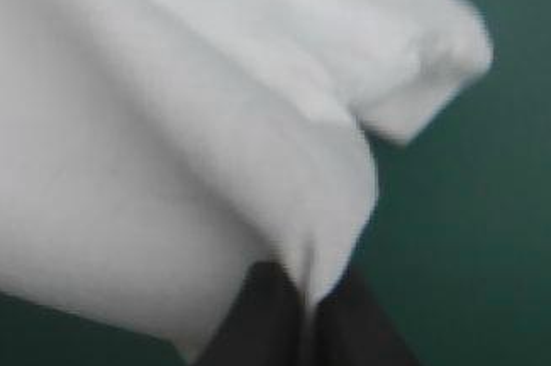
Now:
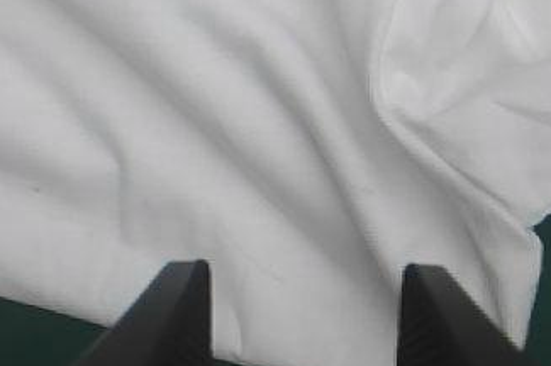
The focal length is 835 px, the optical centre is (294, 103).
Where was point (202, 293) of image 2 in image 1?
on the gripper
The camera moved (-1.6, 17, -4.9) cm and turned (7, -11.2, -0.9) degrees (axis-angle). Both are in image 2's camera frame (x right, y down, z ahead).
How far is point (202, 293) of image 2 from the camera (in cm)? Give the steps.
Match in image 1: it moves with the camera, so can't triangulate
Estimated depth ≈ 10.9 cm
